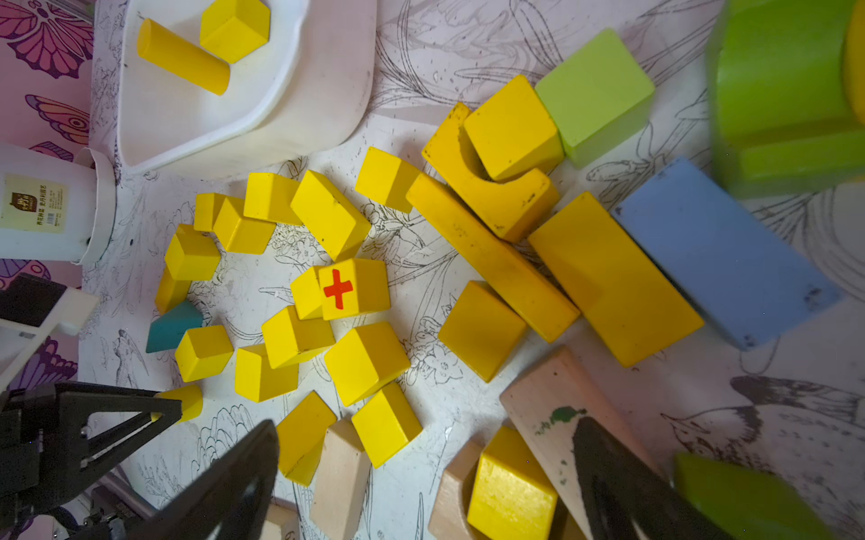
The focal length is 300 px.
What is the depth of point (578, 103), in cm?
11.4
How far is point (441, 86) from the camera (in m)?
0.178
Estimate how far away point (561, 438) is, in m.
0.112
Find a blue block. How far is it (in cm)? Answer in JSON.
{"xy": [755, 287], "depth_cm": 9.9}
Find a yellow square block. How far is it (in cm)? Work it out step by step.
Location: (385, 422)
Opposite edges: (360, 438), (412, 410)
Span in the image = √((412 - 360)² + (438 - 410)²) = 59 px
True span ≈ 3.4 cm
Distance = focal length × true span / span in the image = 300 × 3.4 / 59 = 17.3 cm
